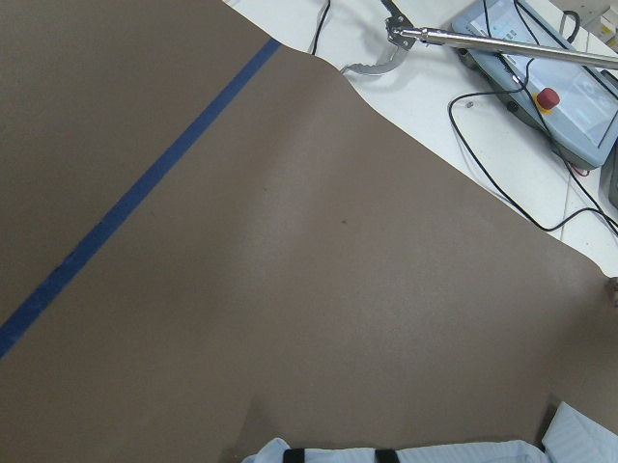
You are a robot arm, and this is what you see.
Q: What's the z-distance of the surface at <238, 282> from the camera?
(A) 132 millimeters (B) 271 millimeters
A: (B)
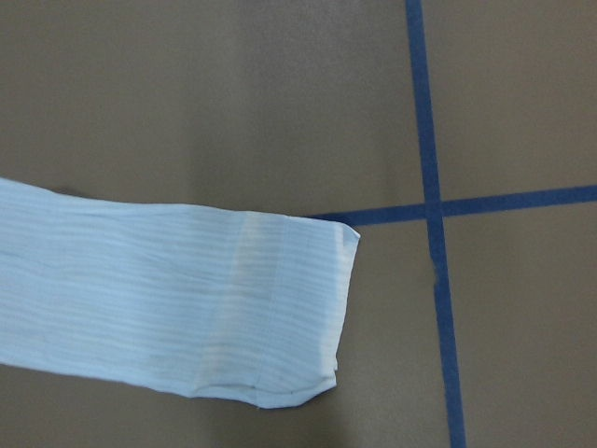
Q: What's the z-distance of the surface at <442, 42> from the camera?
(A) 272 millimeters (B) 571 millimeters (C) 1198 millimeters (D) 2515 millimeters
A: (A)
